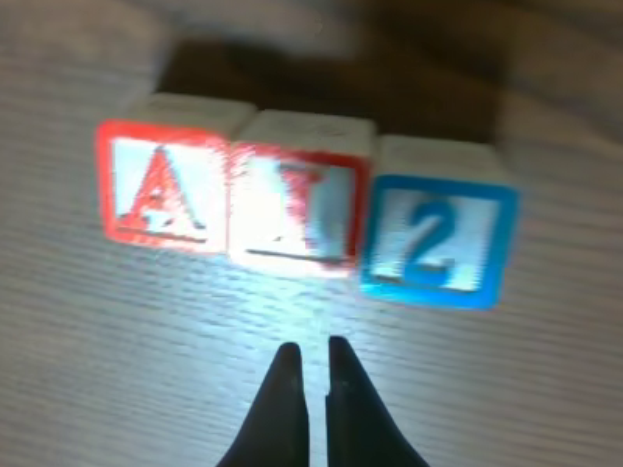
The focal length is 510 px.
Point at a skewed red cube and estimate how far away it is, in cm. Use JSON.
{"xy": [302, 153], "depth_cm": 10.3}
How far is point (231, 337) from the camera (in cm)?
16.1
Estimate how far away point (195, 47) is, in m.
0.128
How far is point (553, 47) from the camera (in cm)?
11.7
